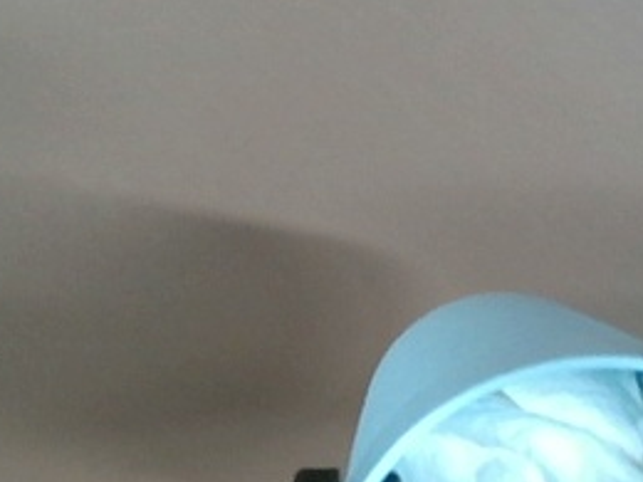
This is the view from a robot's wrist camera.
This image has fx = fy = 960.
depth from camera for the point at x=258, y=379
From where the picture was taken, the point at x=258, y=379 is about 28.4 cm away.
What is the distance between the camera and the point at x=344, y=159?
In camera coordinates, the point at x=344, y=159 has a depth of 26.9 cm.
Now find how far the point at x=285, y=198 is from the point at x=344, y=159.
As the crow flies, the point at x=344, y=159 to the point at x=285, y=198 is 2.0 cm.
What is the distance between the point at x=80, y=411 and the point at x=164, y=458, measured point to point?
Going straight from the point at x=80, y=411 to the point at x=164, y=458 covers 2.8 cm.
